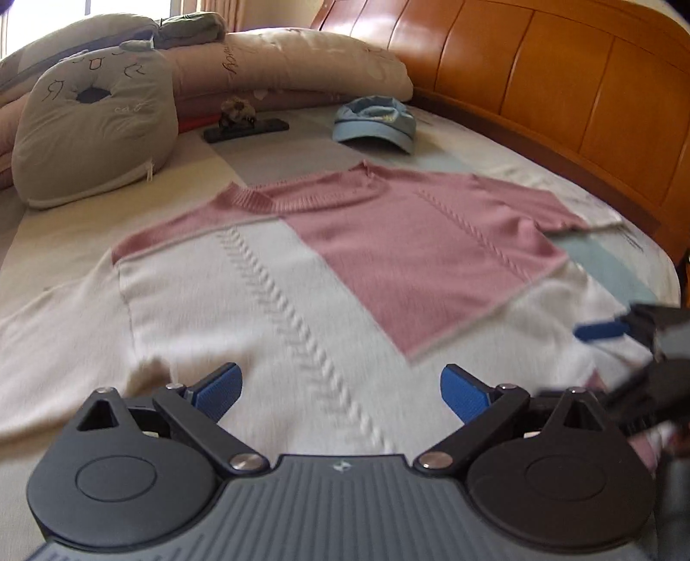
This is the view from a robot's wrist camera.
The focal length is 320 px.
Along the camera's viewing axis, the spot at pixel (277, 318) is 22 cm out.
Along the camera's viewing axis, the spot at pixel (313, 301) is 24 cm out.
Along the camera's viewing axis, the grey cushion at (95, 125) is 32 cm out.
